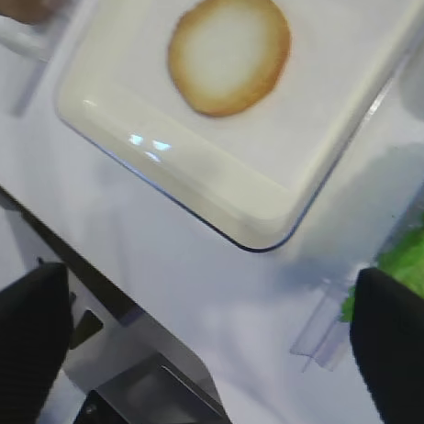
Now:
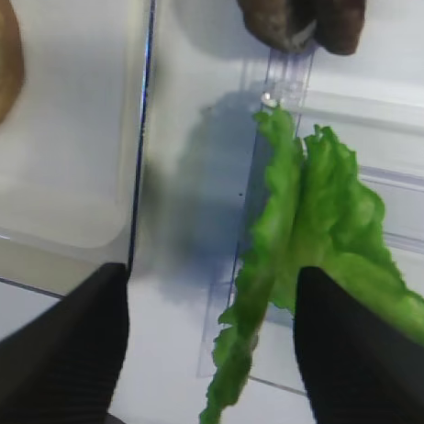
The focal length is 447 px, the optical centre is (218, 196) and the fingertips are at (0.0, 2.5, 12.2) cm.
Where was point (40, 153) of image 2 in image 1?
[257, 140]
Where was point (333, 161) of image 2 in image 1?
out of view
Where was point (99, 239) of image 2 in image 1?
[265, 213]
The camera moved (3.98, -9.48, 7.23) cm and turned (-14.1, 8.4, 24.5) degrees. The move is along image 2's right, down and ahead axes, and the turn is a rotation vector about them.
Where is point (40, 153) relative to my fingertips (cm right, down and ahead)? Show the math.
Same point in image 1: (257, 140)
Lens distortion: small
Without the rotation = (257, 140) rotated by (14.1, -8.4, -24.5) degrees = (140, 27)
Parallax in y = 27 − 153 = -126 px
Pixels from centre = 27 − 196 = -169 px
Depth = (focal length × move down − pixels from centre × move ahead) ÷ parallax = (447 × (-9.48) − (-169) × 7.23) ÷ (-126) = (-4237.56 − (-1221.87)) ÷ (-126) = -3015.69 ÷ (-126) = 23.9 cm
Right of the camera = (x − centre x) × depth ÷ focal length = (40 − 218) × 23.9 ÷ 447 = -9.5 cm
Down from the camera = (y − centre y) × depth ÷ focal length = (153 − 196) × 23.9 ÷ 447 = -2.3 cm
From the fingertips = (right, down, depth) − fingertips = (-9.5, -2.3, 23.9) − (0.0, 2.5, 12.2) = (-9.5, -4.8, 11.7) cm
Between the fingers? no
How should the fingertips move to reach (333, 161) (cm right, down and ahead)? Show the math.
Same point in image 1: out of view, so can't triangulate
Estimated depth ≈ 13.8 cm
Right of the camera = (x − centre x) × depth ÷ focal length = (333 − 218) × 13.8 ÷ 447 = 3.6 cm
Down from the camera = (y − centre y) × depth ÷ focal length = (161 − 196) × 13.8 ÷ 447 = -1.1 cm
From the fingertips = (right, down, depth) − fingertips = (3.6, -1.1, 13.8) − (0.0, 2.5, 12.2) = (3.6, -3.6, 1.6) cm
Between the fingers? no
